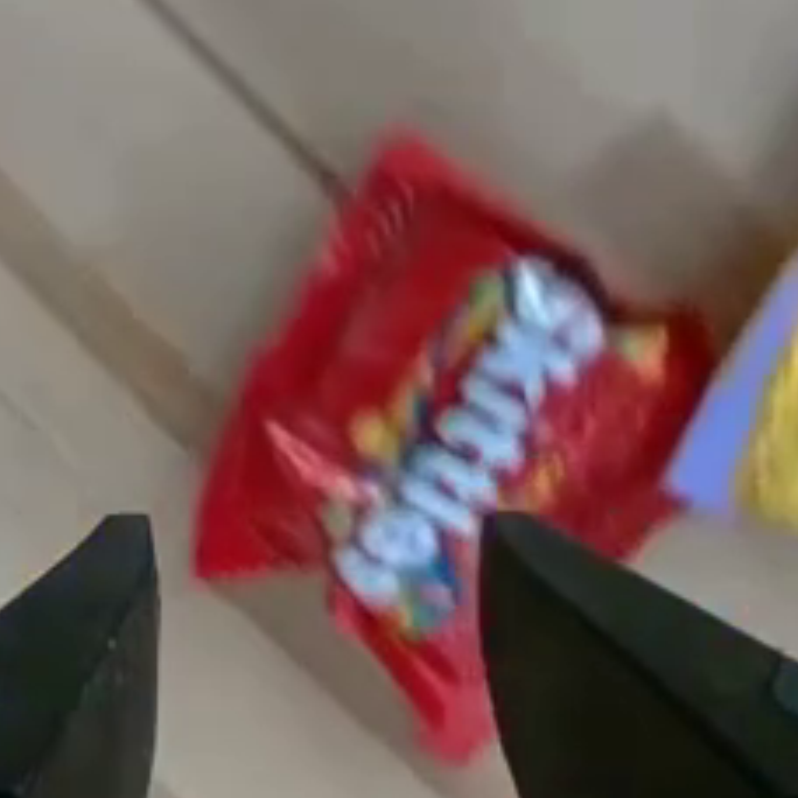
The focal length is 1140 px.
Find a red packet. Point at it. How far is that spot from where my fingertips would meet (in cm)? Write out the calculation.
Where the fingertips would meet: at (347, 576), depth ≈ 10.9 cm
Red packet: at (467, 390), depth ≈ 16.0 cm
Ahead = object depth - fingertip depth = 16.0 - 10.9 = 5.1 cm
Right of the fingertips ≈ 2.2 cm
Down from the fingertips ≈ -1.7 cm
Distance = √(ahead² + right² + down²) = √(5.1² + 2.2² + (-1.7)²) = 5.8 cm
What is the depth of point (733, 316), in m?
0.168
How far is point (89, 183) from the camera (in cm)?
17.3
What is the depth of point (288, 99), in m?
0.168
